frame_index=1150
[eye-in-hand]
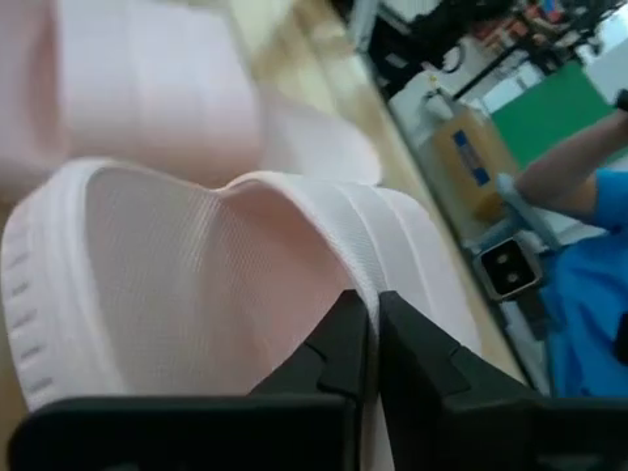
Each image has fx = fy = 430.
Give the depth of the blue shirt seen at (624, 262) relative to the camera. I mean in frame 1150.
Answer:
824 mm
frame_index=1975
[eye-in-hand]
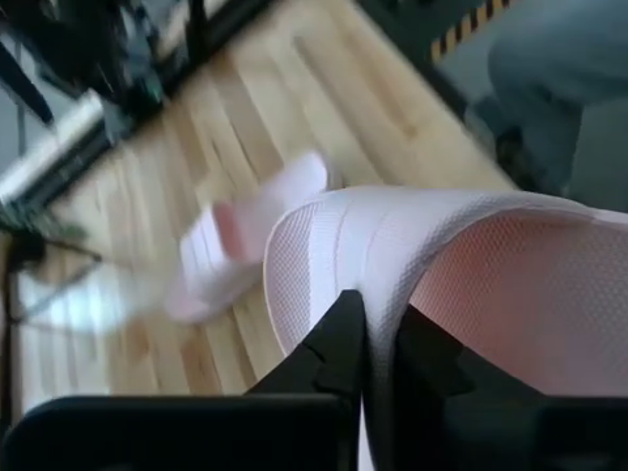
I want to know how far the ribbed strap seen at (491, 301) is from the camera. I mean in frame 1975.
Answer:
138 mm
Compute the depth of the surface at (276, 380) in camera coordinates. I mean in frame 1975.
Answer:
63 mm
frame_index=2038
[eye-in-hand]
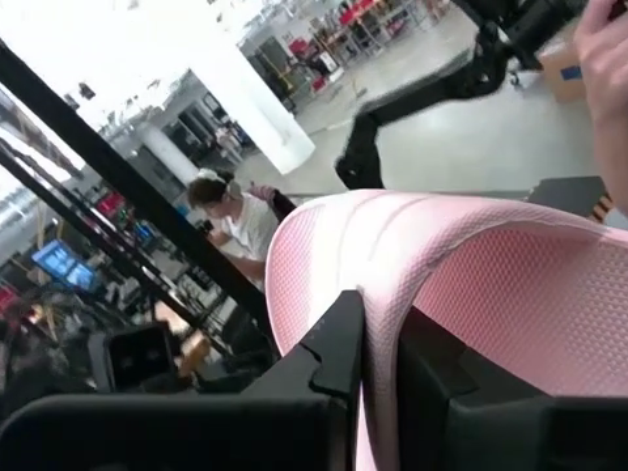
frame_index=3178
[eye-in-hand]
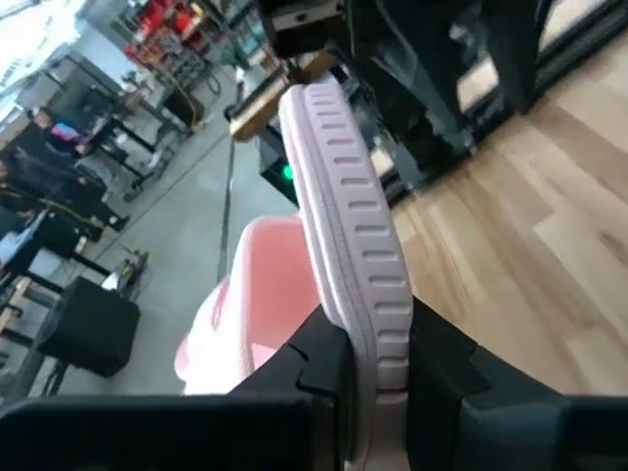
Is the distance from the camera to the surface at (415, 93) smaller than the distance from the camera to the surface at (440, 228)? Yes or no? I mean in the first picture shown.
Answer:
No
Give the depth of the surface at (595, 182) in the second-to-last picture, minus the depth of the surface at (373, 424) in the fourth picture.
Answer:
2125 mm
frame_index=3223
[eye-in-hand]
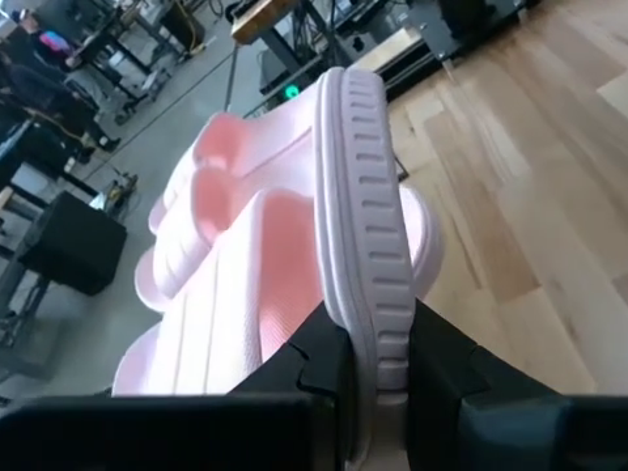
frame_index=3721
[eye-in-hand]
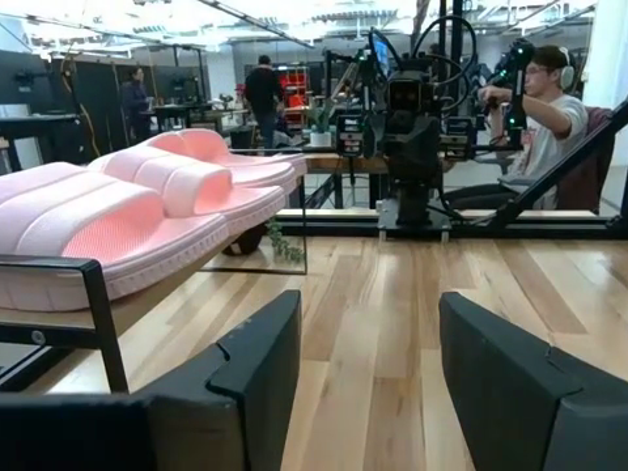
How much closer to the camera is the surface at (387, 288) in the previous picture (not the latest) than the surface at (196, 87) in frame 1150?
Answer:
82 mm
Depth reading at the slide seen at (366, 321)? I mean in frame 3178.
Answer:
84 mm
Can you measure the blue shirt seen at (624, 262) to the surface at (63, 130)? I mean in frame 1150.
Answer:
991 mm
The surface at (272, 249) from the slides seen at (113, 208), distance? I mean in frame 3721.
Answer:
492 mm
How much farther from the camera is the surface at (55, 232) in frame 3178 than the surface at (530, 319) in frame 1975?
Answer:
3749 mm
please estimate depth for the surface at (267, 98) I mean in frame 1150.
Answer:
259 mm
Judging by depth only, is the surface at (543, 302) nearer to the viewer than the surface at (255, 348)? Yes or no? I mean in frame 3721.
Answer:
No
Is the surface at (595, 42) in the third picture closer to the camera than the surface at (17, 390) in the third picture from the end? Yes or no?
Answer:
Yes
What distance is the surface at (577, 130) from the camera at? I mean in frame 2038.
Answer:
2731 mm
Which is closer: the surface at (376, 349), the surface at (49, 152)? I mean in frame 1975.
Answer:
The surface at (376, 349)
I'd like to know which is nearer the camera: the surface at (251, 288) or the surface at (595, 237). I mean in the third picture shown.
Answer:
The surface at (595, 237)
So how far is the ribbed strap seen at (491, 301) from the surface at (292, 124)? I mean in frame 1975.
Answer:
447 mm
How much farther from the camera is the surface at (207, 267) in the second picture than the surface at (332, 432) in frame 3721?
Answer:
127 mm
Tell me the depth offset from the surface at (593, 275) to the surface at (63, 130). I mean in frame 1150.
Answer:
-715 mm
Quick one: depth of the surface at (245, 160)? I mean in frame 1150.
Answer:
180 mm
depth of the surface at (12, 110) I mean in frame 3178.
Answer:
4584 mm
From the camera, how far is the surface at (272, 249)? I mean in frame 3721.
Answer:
739 mm
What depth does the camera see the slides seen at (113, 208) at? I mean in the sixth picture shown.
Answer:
252 mm
